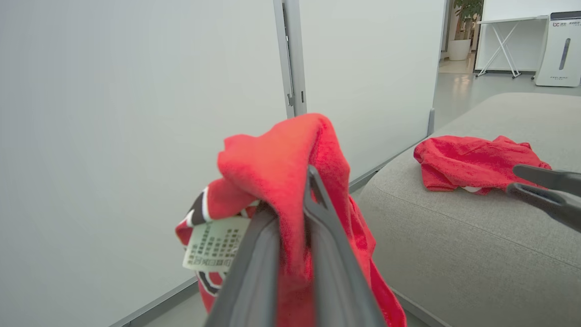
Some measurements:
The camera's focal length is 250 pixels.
Comparing point (160, 314) and point (110, 146), the smaller distance from the camera belongs to point (110, 146).
Point (402, 174) is farther from the camera than point (75, 65) by 134 mm.
From the lens, point (29, 250) is about 433 mm away.
In this image, the depth of point (305, 41) is roughly 709 mm.
